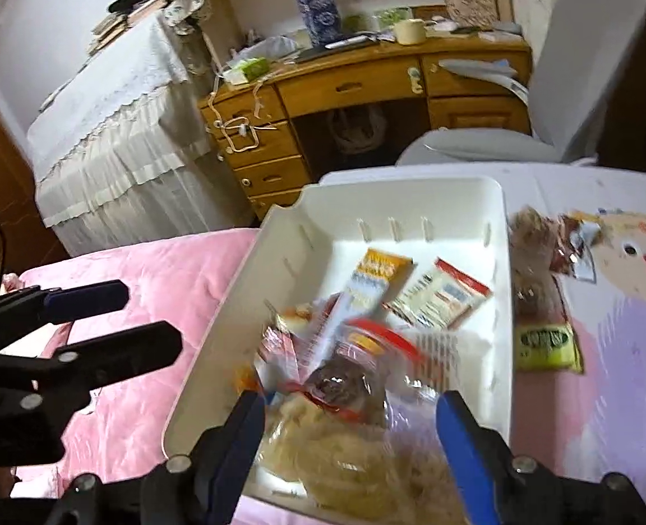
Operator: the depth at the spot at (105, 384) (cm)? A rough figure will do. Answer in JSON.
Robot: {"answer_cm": 10}
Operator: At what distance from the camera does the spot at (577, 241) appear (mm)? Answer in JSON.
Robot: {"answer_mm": 299}
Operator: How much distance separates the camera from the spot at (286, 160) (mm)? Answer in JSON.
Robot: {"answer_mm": 1307}
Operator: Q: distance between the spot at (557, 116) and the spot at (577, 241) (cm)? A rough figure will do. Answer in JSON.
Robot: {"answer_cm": 43}
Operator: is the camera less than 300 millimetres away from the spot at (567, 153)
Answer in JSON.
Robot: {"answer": false}
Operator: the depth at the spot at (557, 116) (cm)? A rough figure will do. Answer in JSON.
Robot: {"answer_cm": 55}
